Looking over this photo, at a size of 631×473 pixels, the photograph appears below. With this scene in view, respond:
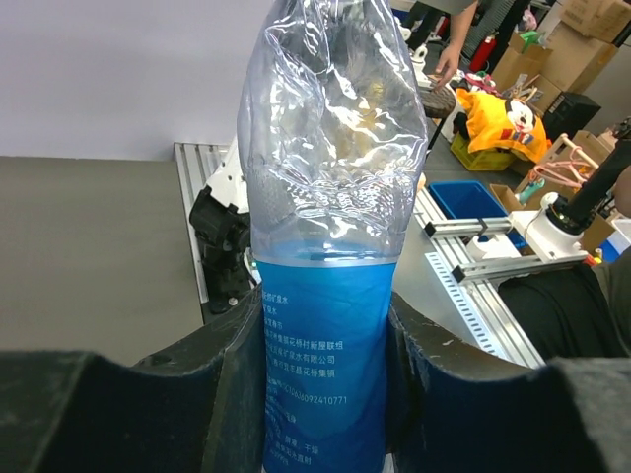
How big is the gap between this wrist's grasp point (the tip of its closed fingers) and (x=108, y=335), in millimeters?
477

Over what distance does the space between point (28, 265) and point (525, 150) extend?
286.7cm

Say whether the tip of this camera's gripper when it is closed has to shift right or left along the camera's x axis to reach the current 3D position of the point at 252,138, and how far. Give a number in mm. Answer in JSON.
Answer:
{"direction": "left", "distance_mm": 19}

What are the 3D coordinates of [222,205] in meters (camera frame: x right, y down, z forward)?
(-0.132, -0.043, 0.518)

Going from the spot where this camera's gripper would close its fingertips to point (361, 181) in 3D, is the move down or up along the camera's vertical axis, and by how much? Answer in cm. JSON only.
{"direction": "up", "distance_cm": 3.4}

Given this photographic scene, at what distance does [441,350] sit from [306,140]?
0.203ft

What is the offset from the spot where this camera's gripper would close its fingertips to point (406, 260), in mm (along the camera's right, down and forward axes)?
(176, 29, 642)

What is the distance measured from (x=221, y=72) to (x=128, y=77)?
0.162 meters

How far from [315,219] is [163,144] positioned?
79.1 cm

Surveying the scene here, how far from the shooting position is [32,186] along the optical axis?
0.632 metres

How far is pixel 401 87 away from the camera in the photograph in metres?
0.107

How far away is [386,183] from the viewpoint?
0.104m

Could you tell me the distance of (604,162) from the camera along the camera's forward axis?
0.821 m

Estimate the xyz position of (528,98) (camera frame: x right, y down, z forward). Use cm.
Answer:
(183.8, -122.8, 336.5)

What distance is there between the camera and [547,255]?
901mm

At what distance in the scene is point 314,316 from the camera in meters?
0.098

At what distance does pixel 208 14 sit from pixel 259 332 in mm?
691

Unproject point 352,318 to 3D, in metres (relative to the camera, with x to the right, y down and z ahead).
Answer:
(0.008, 0.021, 0.099)

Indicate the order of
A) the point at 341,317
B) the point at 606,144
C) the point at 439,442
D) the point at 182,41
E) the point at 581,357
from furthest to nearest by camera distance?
1. the point at 606,144
2. the point at 581,357
3. the point at 182,41
4. the point at 341,317
5. the point at 439,442

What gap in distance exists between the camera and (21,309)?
19.66 inches

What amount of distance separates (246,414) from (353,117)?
0.079 meters

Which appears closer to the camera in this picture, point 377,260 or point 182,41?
point 377,260

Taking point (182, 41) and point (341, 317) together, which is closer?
point (341, 317)

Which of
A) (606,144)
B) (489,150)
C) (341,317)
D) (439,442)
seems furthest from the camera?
(489,150)

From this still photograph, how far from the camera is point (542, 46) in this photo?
3318mm

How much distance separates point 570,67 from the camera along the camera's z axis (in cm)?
321.7

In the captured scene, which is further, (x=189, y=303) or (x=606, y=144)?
(x=606, y=144)
